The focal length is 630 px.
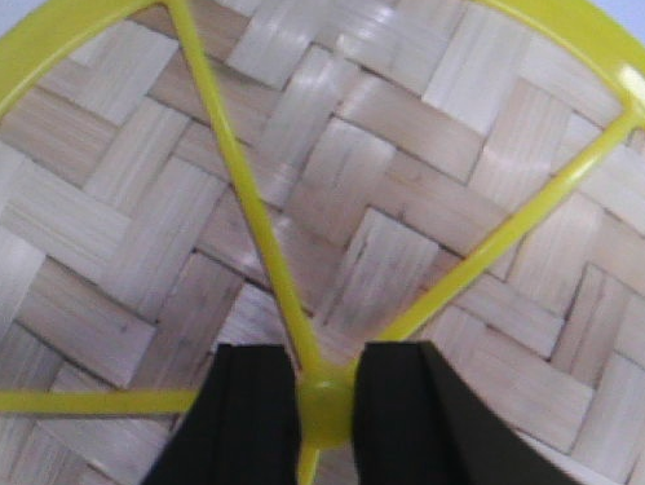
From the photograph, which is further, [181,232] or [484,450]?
[181,232]

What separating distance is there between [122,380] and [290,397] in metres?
0.050

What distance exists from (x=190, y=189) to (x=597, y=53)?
0.341 ft

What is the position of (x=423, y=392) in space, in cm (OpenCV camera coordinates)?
(1.6, 2.3, 10.0)

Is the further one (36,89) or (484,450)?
(36,89)

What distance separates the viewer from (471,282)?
0.140 metres

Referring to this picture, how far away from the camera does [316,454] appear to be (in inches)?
4.97

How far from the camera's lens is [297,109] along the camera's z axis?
0.144m

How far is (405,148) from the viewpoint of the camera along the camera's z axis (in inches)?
5.68

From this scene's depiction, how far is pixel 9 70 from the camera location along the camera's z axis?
0.476 ft

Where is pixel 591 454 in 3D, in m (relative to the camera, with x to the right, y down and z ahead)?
(0.056, 0.044, 0.136)

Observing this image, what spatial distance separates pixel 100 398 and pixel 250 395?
0.162 feet

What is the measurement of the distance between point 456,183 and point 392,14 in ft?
0.149

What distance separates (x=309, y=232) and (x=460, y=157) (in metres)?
0.039

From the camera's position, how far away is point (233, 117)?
14.3 cm

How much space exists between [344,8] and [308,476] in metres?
0.106

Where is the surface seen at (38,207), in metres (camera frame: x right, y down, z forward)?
(-0.062, -0.008, 0.140)

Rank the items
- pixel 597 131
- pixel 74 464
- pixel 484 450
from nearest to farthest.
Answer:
pixel 484 450, pixel 74 464, pixel 597 131

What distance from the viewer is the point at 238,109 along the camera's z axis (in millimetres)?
144

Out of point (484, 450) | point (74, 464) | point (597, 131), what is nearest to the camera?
point (484, 450)

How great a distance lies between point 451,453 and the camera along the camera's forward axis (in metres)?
0.085

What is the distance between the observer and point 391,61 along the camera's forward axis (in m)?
0.150

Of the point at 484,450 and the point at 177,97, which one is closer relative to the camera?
the point at 484,450
